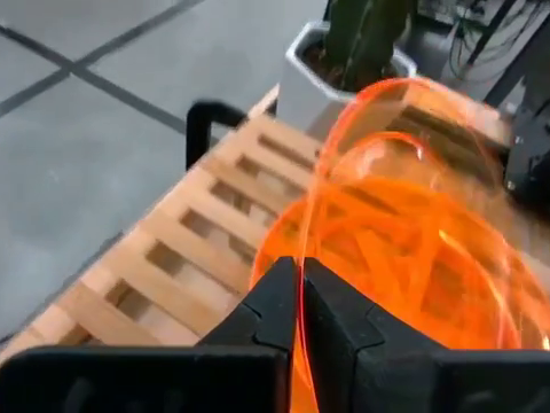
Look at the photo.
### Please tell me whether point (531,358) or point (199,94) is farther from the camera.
point (199,94)

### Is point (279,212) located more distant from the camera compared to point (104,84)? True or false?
false

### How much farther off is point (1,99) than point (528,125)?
105.1 centimetres

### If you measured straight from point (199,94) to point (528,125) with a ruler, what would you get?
152.1 centimetres

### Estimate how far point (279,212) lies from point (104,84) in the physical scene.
181.5 centimetres

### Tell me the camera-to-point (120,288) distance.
17.5 centimetres

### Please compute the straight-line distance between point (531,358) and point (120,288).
17.2 centimetres

